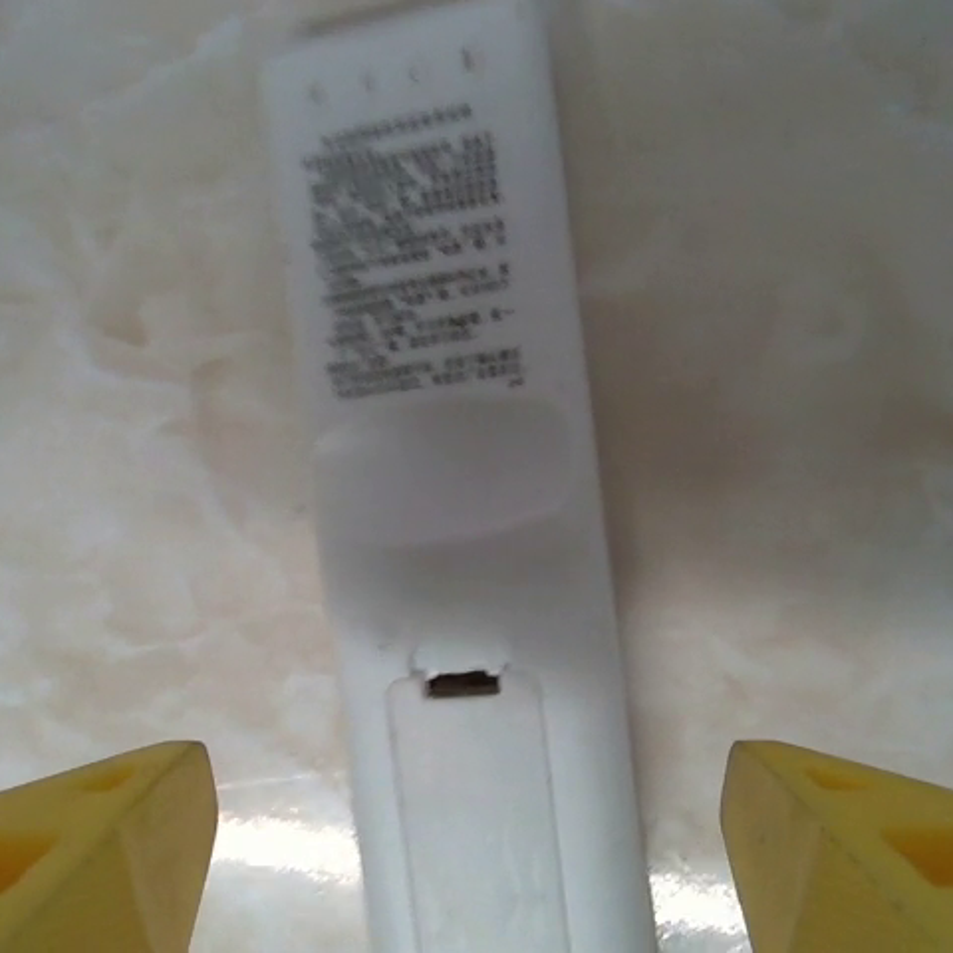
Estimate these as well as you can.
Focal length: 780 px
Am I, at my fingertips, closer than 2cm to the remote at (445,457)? No
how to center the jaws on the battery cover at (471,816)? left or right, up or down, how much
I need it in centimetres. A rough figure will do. Right by 0cm, then down by 3cm
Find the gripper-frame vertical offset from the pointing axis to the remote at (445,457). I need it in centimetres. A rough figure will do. Up by 2cm
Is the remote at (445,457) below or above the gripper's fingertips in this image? Above
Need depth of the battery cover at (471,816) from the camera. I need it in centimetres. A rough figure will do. 12cm
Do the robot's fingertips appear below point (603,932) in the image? No
